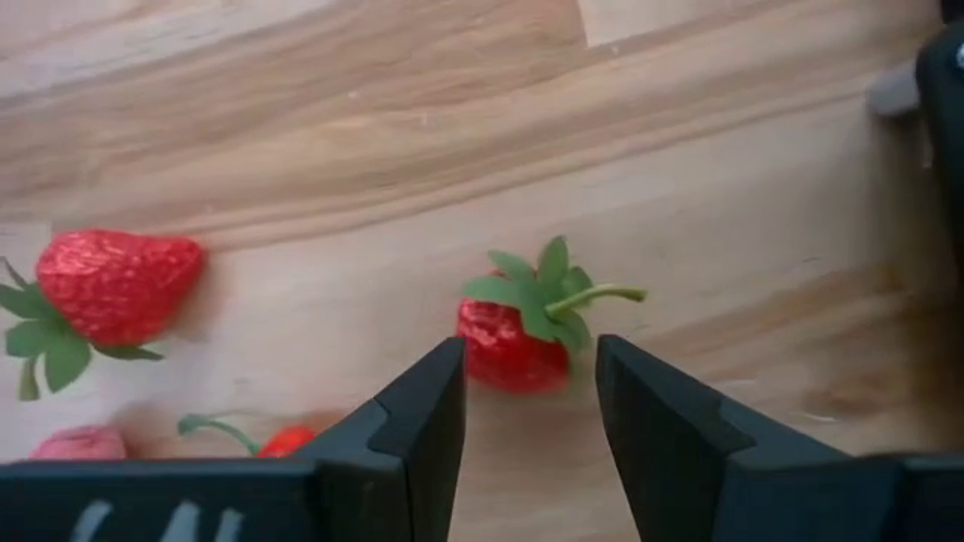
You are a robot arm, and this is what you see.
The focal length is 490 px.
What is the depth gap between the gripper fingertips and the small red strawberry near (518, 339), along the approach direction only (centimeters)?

Approximately 1.4 cm

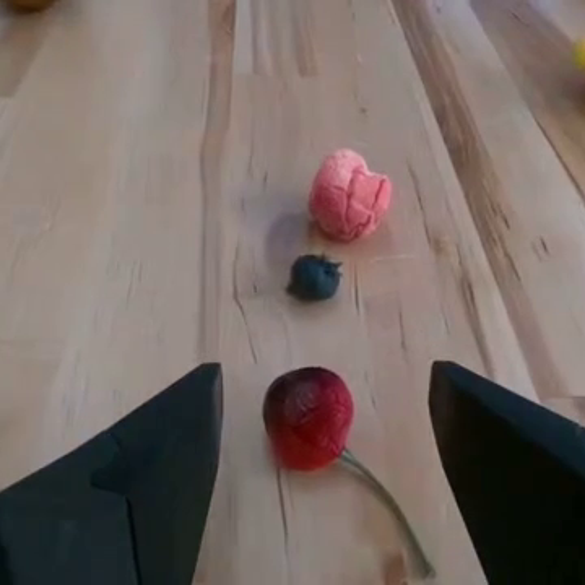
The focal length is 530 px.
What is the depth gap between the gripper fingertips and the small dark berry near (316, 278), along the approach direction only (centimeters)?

Approximately 5.7 cm

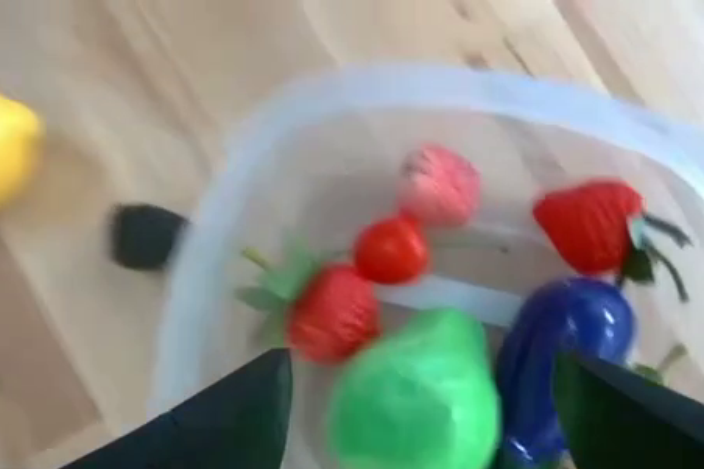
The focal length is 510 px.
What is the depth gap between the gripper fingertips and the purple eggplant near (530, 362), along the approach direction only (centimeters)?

Approximately 4.2 cm

